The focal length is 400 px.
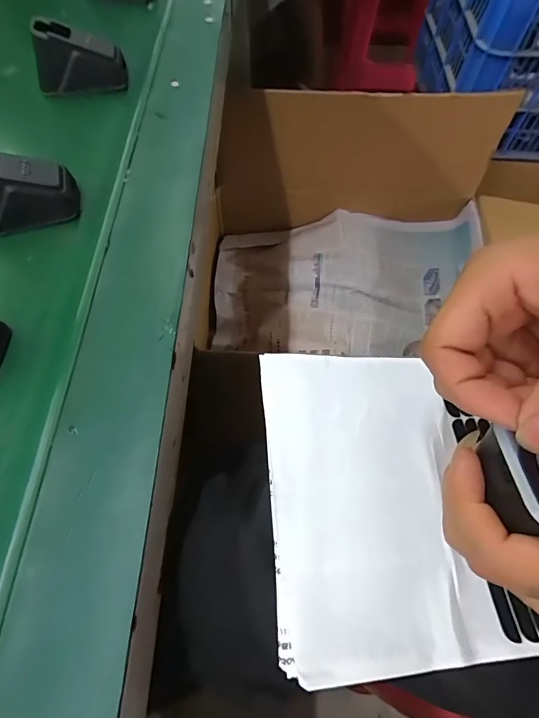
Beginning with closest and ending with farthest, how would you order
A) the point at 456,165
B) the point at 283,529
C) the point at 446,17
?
the point at 283,529 → the point at 456,165 → the point at 446,17

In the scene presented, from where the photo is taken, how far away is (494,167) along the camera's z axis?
0.792 metres

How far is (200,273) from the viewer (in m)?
0.267

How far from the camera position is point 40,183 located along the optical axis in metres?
0.252

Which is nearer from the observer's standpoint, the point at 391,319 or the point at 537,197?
the point at 391,319

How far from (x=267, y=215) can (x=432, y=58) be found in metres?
0.491

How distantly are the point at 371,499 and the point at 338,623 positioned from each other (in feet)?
0.202

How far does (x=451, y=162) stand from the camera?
0.700 meters

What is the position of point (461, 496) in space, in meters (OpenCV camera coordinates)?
(0.073, 0.052, 0.152)

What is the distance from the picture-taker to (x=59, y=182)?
0.846 ft

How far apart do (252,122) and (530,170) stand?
57.2 centimetres

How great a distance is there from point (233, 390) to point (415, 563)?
16.38 inches

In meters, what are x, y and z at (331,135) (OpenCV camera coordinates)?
(0.105, -0.375, 0.667)

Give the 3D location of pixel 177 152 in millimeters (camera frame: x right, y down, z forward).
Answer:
(-68, -153, 296)

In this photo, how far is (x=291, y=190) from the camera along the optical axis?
0.776 metres

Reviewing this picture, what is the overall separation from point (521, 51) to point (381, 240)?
34.8cm

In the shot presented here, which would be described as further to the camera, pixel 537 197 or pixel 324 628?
pixel 537 197

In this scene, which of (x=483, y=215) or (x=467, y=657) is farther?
(x=483, y=215)

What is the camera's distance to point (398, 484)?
22.5cm

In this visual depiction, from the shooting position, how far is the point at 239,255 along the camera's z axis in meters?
0.790

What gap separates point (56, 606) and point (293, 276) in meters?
0.658

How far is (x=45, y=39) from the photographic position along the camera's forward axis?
1.002 feet

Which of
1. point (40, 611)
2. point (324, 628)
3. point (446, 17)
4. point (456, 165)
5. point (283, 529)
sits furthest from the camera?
point (446, 17)
